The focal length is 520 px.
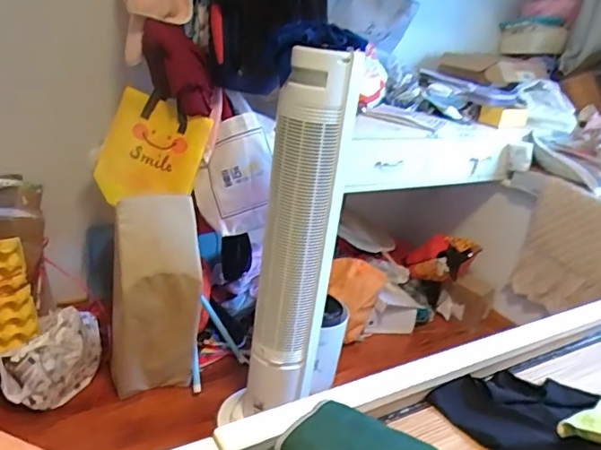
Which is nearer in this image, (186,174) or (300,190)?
(300,190)

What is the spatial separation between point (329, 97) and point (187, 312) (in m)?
0.72

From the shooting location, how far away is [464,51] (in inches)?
70.15

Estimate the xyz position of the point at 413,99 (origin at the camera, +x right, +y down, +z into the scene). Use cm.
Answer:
(36.9, -41.3, 170.3)

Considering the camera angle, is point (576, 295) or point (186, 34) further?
point (576, 295)

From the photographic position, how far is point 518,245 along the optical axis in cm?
176.0

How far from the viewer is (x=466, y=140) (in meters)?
1.61

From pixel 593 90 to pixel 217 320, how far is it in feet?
5.14

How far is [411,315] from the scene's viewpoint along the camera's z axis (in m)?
1.77

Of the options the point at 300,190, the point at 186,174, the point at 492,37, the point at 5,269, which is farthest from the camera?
the point at 492,37

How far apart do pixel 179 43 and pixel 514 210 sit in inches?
47.20

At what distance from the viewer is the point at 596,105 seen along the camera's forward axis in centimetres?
188.1

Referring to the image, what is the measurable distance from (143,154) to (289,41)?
1.943 ft

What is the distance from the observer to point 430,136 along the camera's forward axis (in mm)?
1473

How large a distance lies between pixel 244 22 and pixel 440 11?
0.79m

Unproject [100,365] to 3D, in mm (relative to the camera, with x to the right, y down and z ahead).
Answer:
(-565, 397, 1469)

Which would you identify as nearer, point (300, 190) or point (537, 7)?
point (300, 190)

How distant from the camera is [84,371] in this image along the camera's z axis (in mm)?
1431

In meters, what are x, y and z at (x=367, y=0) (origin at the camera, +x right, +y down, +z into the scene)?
(0.187, -0.627, 1.451)

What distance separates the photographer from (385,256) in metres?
1.89

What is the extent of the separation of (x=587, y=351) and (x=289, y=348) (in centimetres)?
70.2

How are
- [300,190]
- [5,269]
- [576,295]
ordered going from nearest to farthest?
[300,190]
[5,269]
[576,295]

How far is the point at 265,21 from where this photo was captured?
1.10m
